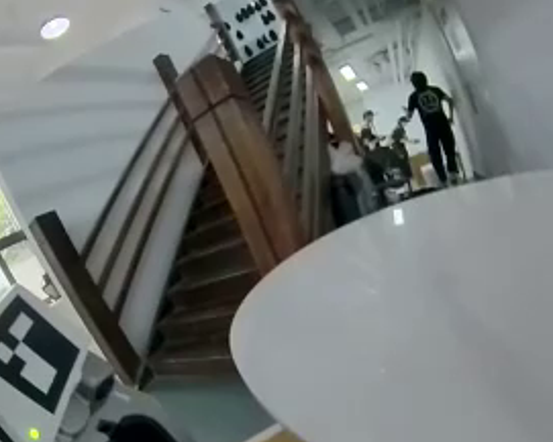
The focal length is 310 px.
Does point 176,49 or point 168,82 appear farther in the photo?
point 176,49

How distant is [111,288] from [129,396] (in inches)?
79.24

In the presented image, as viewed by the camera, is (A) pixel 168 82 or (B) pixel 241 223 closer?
(B) pixel 241 223

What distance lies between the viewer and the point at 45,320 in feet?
0.461

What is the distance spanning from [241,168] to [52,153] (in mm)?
1705

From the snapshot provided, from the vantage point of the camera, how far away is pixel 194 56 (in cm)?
400.4

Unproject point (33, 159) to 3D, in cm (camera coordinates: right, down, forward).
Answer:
(-155.3, -51.1, 172.4)

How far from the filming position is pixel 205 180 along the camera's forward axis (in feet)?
10.162

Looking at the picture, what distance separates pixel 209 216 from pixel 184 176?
23.35 inches

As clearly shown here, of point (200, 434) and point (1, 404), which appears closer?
point (1, 404)

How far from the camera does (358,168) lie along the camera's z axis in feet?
7.915

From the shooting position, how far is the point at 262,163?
974mm

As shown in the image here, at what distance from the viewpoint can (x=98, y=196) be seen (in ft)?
6.835

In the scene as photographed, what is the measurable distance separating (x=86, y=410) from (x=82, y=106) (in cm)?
273.8

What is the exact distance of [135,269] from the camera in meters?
2.109

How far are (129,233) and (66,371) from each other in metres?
2.293

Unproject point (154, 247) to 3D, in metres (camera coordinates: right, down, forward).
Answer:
(-0.964, 0.179, 2.332)

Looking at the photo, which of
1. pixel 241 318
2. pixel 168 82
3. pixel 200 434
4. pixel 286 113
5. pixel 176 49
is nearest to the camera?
pixel 241 318

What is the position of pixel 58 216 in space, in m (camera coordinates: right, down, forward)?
(-1.303, -0.099, 1.624)

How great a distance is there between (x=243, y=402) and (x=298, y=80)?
1.899 meters

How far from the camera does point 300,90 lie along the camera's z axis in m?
1.927

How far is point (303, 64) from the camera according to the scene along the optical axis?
7.783 ft

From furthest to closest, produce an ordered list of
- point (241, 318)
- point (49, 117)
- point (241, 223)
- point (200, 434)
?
point (49, 117) → point (200, 434) → point (241, 223) → point (241, 318)
